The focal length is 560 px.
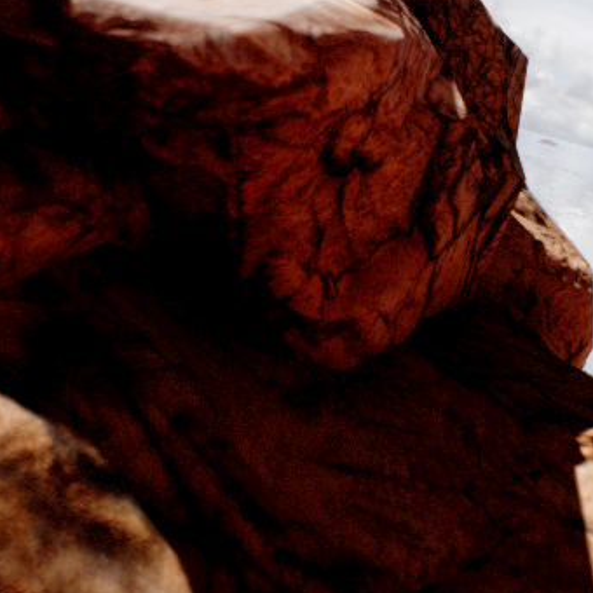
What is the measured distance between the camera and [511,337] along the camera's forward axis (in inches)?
588

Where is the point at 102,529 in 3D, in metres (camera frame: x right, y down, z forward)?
(-1.59, 1.91, 5.39)

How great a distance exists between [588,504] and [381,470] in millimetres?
3276

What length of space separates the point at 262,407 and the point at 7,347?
3.30 metres

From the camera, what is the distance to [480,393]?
1030cm

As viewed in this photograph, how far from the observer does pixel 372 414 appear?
8.98 m

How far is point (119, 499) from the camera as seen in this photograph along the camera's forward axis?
571 centimetres

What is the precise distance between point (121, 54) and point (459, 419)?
7.58 metres

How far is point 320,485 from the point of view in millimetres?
7498

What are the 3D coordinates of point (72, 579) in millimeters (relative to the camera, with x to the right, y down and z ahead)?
(-1688, 2150, 5057)

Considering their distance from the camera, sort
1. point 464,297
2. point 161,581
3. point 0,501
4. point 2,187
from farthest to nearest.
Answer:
point 464,297, point 2,187, point 161,581, point 0,501

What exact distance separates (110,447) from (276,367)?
3301mm

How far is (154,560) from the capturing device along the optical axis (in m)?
5.51

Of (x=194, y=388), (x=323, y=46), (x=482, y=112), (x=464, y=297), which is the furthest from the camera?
(x=464, y=297)

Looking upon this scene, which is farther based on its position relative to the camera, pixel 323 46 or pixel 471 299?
pixel 471 299

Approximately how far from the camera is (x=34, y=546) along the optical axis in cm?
502

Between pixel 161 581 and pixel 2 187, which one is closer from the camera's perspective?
pixel 161 581

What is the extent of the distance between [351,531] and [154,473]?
98.2 inches

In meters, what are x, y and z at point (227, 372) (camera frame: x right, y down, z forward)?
(-0.92, 1.02, 8.52)

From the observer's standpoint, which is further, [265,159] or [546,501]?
[546,501]

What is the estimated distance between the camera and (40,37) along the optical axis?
7.08 meters

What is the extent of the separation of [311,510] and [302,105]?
4.92m

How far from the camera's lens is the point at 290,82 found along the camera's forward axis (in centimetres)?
660
